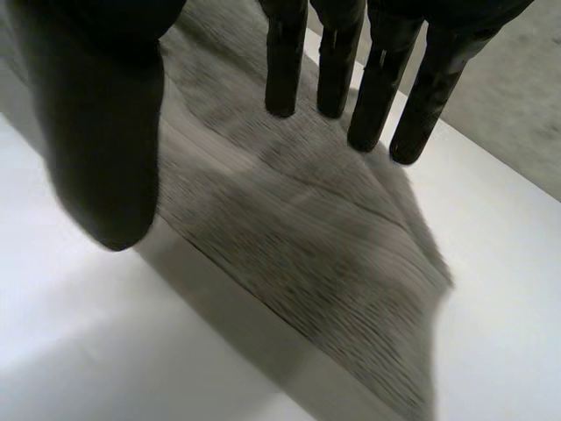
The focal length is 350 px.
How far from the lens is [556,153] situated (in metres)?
0.51

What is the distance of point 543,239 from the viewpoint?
15.60 inches

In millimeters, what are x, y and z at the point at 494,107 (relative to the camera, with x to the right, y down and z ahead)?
(346, -159, 544)

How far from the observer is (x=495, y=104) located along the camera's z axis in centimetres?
54.2

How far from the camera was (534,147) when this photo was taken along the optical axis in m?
0.52

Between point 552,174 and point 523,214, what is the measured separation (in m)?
0.15

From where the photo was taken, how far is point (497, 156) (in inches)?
21.90

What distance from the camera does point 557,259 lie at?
36.9 centimetres

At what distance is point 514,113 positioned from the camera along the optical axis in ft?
1.74

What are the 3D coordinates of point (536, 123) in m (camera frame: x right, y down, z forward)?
(0.391, -0.127, 0.515)

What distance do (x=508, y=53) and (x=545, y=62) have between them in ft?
0.16

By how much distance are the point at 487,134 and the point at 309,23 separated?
40.4 cm

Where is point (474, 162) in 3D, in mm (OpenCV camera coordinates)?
(286, -65, 497)

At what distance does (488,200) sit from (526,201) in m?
0.09

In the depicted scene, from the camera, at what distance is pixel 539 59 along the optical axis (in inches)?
19.48

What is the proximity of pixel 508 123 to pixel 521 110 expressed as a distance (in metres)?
0.02

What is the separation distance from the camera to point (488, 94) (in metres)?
0.55
